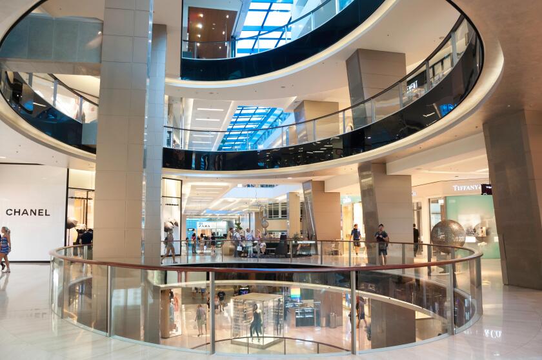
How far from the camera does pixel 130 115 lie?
748cm

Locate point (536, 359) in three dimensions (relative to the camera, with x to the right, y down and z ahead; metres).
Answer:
(2.94, 1.99, 4.70)

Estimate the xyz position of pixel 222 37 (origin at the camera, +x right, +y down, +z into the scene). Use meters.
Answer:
(-2.48, -7.24, 21.66)

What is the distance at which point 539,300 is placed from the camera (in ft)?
26.1

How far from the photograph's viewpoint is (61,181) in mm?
17141

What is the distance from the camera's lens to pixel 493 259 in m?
18.6

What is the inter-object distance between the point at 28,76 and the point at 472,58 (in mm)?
10107

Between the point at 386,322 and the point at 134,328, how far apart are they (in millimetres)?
4088

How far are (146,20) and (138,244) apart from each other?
13.2 ft

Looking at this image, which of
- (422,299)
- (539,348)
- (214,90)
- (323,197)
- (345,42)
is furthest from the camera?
(323,197)

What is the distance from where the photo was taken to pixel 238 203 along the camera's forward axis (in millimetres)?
41500

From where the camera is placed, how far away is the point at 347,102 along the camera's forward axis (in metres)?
24.4

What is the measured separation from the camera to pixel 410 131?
1186cm

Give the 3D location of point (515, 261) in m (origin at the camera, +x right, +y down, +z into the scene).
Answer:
(5.44, 1.82, 9.48)

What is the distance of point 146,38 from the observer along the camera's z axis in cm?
769

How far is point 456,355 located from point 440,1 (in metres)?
9.64

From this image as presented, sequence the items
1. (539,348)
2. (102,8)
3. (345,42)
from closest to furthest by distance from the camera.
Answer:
(539,348) → (102,8) → (345,42)

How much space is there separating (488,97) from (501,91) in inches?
10.6

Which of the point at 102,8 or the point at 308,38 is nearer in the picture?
the point at 102,8

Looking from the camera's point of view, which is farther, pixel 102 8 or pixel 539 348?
pixel 102 8

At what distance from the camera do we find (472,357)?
469 centimetres

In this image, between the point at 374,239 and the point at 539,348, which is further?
the point at 374,239

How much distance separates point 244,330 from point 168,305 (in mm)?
1116
